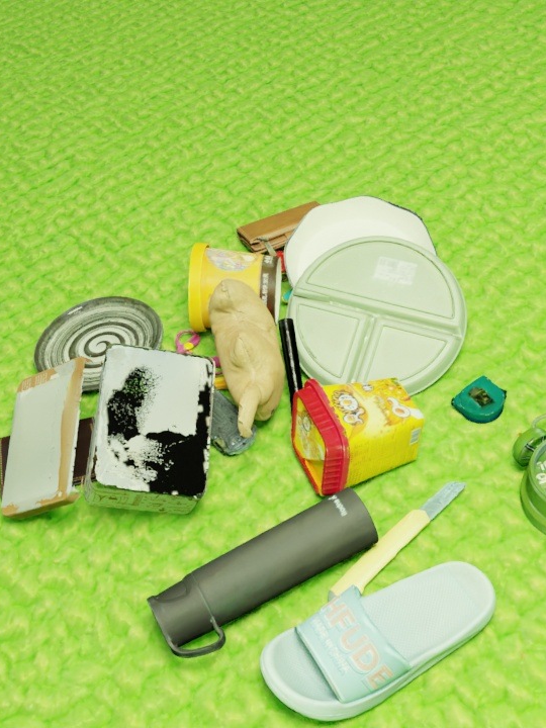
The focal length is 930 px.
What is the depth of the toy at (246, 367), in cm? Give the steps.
Edge pixels: (230, 278), (268, 419)
Real span parallel to the image plane ≈ 17.4 cm
Span in pixels = √((268 - 230)² + (419 - 278)²) = 146 px
Depth = focal length × real span / span in pixels = 930 × 17.4 / 146 = 110.8 cm
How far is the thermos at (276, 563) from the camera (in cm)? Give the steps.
Edge pixels: (162, 636), (369, 511)
Real span parallel to the image plane ≈ 25.1 cm
Span in pixels = √((369 - 162)² + (636 - 511)²) = 242 px
Depth = focal length × real span / span in pixels = 930 × 25.1 / 242 = 96.5 cm
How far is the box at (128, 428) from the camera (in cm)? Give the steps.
Edge pixels: (8, 436), (209, 436)
Real span parallel to the image plane ≈ 23.1 cm
Span in pixels = 209 - 8 = 201 px
Depth = focal length × real span / span in pixels = 930 × 23.1 / 201 = 106.9 cm
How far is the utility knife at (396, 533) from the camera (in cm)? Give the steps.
Edge pixels: (330, 600), (448, 483)
Real span parallel to the image plane ≈ 17.9 cm
Span in pixels = √((448 - 330)² + (600 - 483)²) = 166 px
Depth = focal length × real span / span in pixels = 930 × 17.9 / 166 = 100.3 cm
